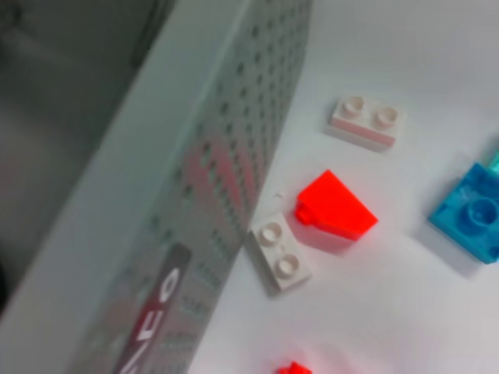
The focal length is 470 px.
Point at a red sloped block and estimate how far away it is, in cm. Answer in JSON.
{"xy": [326, 206], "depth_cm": 20.6}
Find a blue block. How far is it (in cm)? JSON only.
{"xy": [466, 216], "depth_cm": 20.5}
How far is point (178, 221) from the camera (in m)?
0.100
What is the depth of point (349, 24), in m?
0.249
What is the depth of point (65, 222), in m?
0.062
